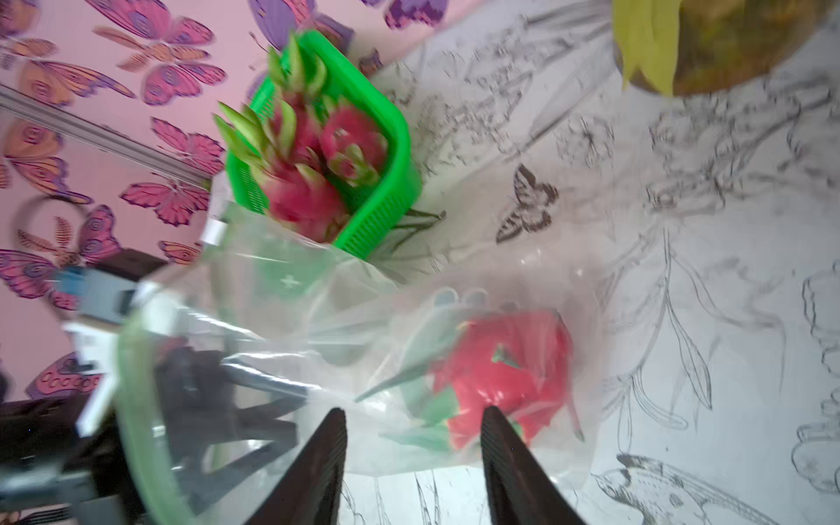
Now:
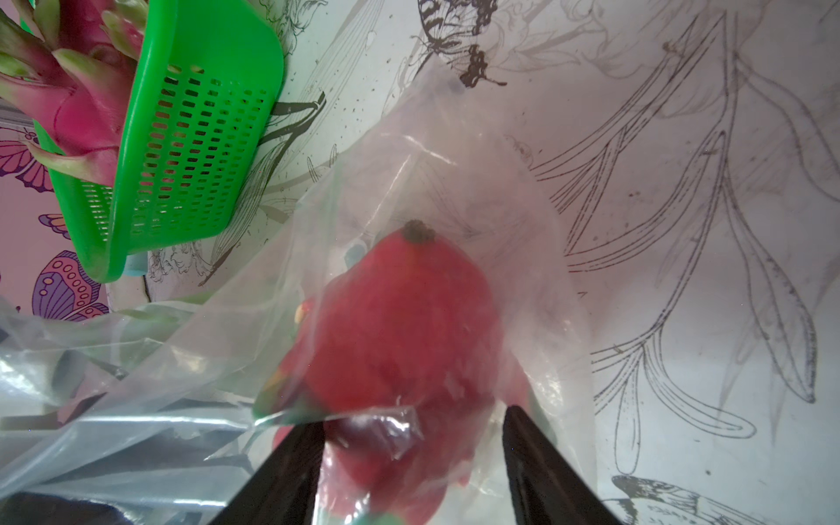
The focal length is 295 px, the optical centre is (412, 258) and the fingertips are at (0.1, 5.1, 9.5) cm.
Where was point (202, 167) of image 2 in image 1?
[365, 241]
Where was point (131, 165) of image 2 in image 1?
[345, 238]
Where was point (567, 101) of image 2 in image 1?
[594, 248]
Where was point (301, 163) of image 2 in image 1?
[421, 247]
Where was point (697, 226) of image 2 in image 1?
[656, 318]
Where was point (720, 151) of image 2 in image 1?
[665, 286]
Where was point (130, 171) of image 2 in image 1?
[343, 241]
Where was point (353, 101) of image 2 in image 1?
[466, 221]
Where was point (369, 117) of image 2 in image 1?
[475, 232]
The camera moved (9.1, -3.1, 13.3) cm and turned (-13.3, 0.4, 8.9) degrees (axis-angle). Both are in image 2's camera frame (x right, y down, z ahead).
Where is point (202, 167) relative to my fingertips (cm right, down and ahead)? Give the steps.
Match in image 1: (365, 241)
Lens distortion: small
Corrected for the turn = (365, 241) rotated by (13.3, -0.4, -8.9) degrees = (353, 178)
Disparity in x = 353 - 202 = 151 px
Pixels from centre = 353 - 412 = -59 px
Depth = (focal length · move right - pixels from centre · move ahead) / disparity = (295 · 9.1 - (-59) · 13.3) / 151 = (2684.5 - (-784.7)) / 151 = 3469.2 / 151 = 23.0 cm
Right of the camera ≈ -16.4 cm
Down from the camera ≈ -6.6 cm
Offset = (right, down, depth) - fingertips = (-16.4, -6.6, 23.0) - (0.1, 5.1, 9.5) = (-16.5, -11.7, 13.5) cm
If I closed now, would that point be between the fingertips? no
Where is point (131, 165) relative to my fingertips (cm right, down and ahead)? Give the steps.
Match in image 1: (345, 238)
Lens distortion: small
Corrected for the turn = (345, 238) rotated by (13.3, -0.4, -8.9) degrees = (332, 179)
Disparity in x = 332 - 131 = 201 px
Pixels from centre = 332 - 412 = -80 px
Depth = (focal length · move right - pixels from centre · move ahead) / disparity = (295 · 9.1 - (-80) · 13.3) / 201 = (2684.5 - (-1064)) / 201 = 3748.5 / 201 = 18.6 cm
Right of the camera ≈ -17.8 cm
Down from the camera ≈ -5.5 cm
Offset = (right, down, depth) - fingertips = (-17.8, -5.5, 18.6) - (0.1, 5.1, 9.5) = (-17.9, -10.6, 9.1) cm
If I closed now, would that point be between the fingertips? no
